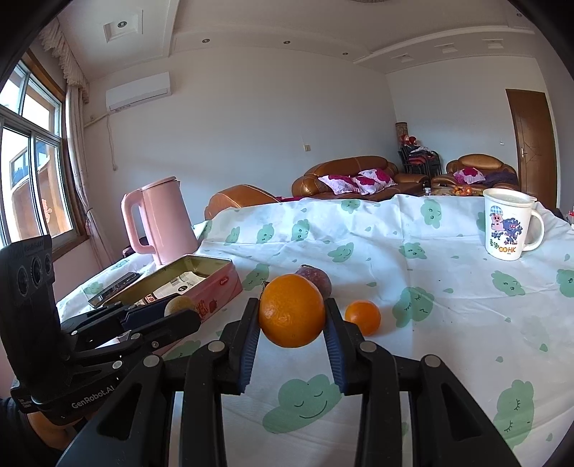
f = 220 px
nearer the camera? pixel (x=168, y=379) or pixel (x=250, y=138)
[A] pixel (x=250, y=138)
[B] pixel (x=168, y=379)
Answer:
B
What is the distance between the camera and pixel (x=339, y=267)?
[A] 0.7 m
[B] 1.6 m
[C] 0.3 m
[D] 3.4 m
Answer:
C
What distance separates pixel (x=339, y=195) from the camera?
[A] 1.4 m
[B] 2.4 m
[C] 4.1 m
[D] 7.0 m
Answer:
B
So which is further, pixel (x=310, y=368) or pixel (x=360, y=73)?
[A] pixel (x=360, y=73)
[B] pixel (x=310, y=368)
Answer:
A
Estimate the distance from the camera to pixel (x=355, y=81).
[A] 3.1 m
[B] 1.7 m
Answer:
A
What distance is there between pixel (x=360, y=73) and pixel (x=339, y=267)?
[A] 4.6 m
[B] 9.2 m
[C] 37.9 m
[D] 18.7 m
Answer:
A
Between pixel (x=310, y=368) and pixel (x=339, y=195), what's the distance?
[A] 2.4 m
[B] 1.2 m
Answer:
A
